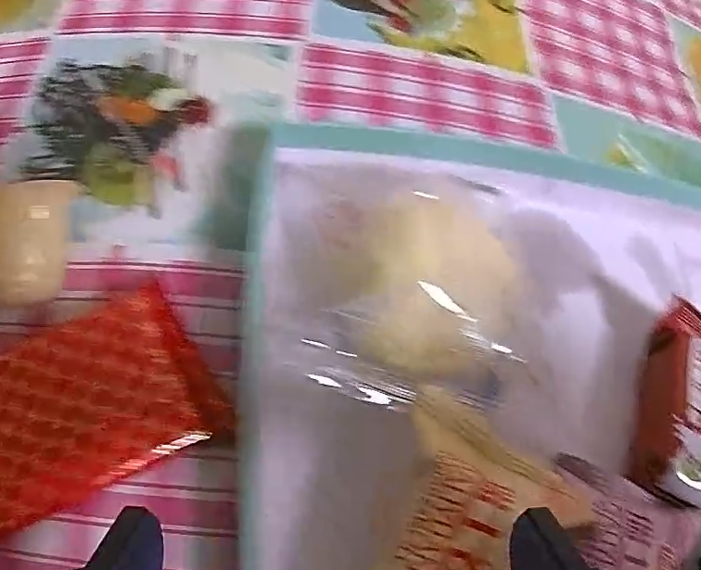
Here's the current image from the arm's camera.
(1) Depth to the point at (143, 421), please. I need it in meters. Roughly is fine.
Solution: It's roughly 0.16 meters from the lens.
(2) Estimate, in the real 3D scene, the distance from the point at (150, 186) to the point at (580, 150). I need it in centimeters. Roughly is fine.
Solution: Looks like 20 centimeters.
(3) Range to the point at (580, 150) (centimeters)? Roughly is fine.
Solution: The depth is 26 centimeters.
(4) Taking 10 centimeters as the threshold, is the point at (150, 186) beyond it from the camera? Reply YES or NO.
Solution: YES
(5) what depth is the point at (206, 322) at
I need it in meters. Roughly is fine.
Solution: The camera is 0.19 meters from the point at (206, 322).
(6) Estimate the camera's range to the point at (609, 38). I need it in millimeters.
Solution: Maybe 309 millimeters.
